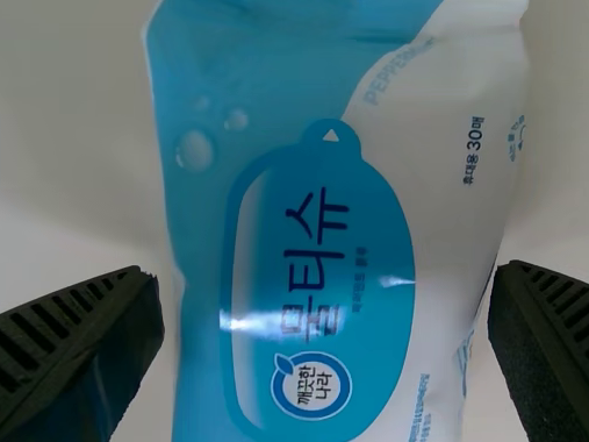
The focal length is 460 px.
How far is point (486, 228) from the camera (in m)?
0.10
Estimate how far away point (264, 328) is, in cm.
10.3
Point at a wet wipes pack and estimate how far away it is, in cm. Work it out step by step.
Pixel: (342, 133)
Endpoints: (167, 214), (502, 227)
Apparent size = sqrt((502 - 167)^2 + (227 - 214)^2) = 335 px
Actual size: about 7.4 cm
Depth = focal length * actual size / apparent size = 460 * 7.4 / 335 = 10.2 cm
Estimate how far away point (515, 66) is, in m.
0.10
